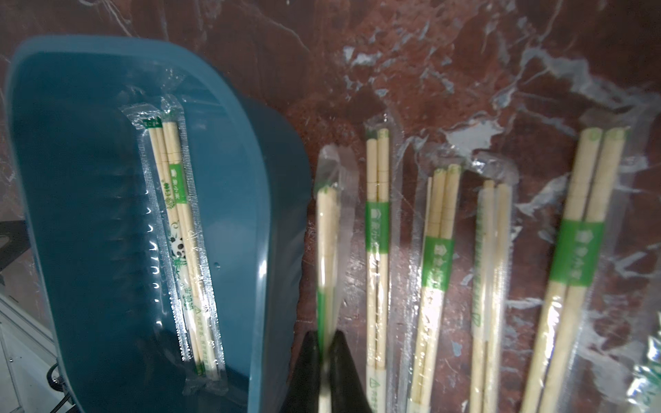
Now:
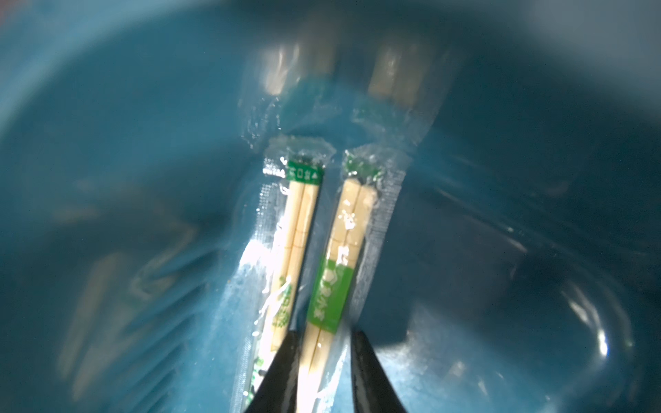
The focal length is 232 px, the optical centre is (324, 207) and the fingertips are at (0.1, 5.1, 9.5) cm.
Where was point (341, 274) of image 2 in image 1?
[177, 169]
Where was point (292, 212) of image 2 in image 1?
[155, 144]
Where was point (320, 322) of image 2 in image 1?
[179, 199]
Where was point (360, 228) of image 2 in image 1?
[177, 142]
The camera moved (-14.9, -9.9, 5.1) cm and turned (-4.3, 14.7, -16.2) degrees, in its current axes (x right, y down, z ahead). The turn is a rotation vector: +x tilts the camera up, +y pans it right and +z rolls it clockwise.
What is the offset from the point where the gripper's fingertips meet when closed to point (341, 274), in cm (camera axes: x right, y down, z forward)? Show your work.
Same point in image 1: (177, 169)
Lens distortion: small
With the camera's turn undone = (177, 169) rotated by (4.3, -14.7, 16.2) degrees = (96, 80)
Disparity in x = 96 − 341 = -245 px
Pixels from centre = 96 − 324 = -228 px
Depth = (focal length × move right − pixels from centre × move ahead) / disparity = (232 × (-14.9) − (-228) × 5.1) / (-245) = (-3456.8 − (-1162.8)) / (-245) = -2294 / (-245) = 9.4 cm
Right of the camera ≈ 0.7 cm
Down from the camera ≈ 2.5 cm
Offset = (right, down, depth) − fingertips = (0.7, 2.5, 9.4) − (0.1, 5.1, 9.5) = (0.6, -2.6, -0.1) cm
Would the fingertips close on that exact spot? no
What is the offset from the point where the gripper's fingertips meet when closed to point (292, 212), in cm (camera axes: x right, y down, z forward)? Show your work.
Same point in image 1: (155, 144)
Lens distortion: small
With the camera's turn undone = (155, 144) rotated by (4.3, -14.7, 16.2) degrees = (70, 36)
Disparity in x = 70 − 292 = -222 px
Pixels from centre = 70 − 324 = -254 px
Depth = (focal length × move right − pixels from centre × move ahead) / disparity = (232 × (-14.9) − (-254) × 5.1) / (-222) = (-3456.8 − (-1295.4)) / (-222) = -2161.4 / (-222) = 9.7 cm
Right of the camera = (x − centre x) × depth / focal length = (292 − 324) × 9.7 / 232 = -1.3 cm
Down from the camera = (y − centre y) × depth / focal length = (212 − 207) × 9.7 / 232 = 0.2 cm
Offset = (right, down, depth) − fingertips = (-1.3, 0.2, 9.7) − (0.1, 5.1, 9.5) = (-1.4, -4.9, 0.2) cm
Would the fingertips close on that exact spot? no
